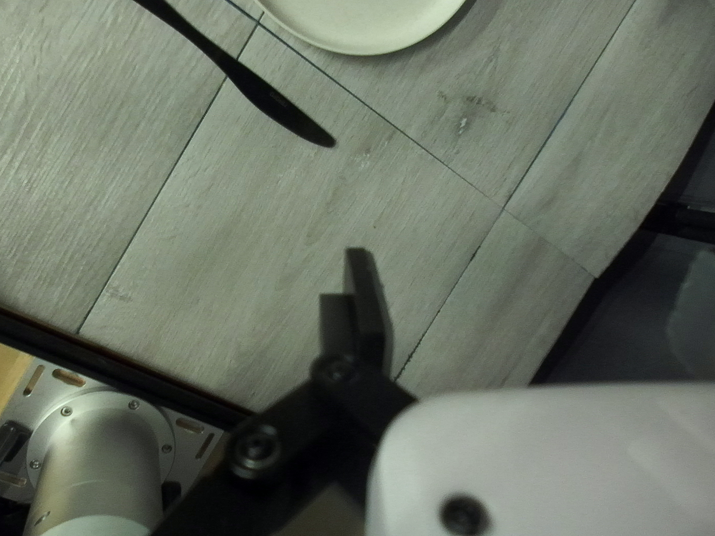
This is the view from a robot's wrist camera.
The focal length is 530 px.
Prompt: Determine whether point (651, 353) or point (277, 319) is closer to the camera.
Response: Point (277, 319).

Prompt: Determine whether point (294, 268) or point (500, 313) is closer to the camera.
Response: Point (294, 268).

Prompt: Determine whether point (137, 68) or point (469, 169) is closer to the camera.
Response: Point (137, 68).

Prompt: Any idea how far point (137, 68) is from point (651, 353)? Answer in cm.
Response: About 63.1 centimetres.

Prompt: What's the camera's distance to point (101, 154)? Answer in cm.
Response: About 41.5 centimetres.

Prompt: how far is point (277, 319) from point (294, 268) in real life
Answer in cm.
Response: About 5.3 centimetres.

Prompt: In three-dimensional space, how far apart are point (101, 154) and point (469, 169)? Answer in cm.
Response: About 34.6 centimetres.

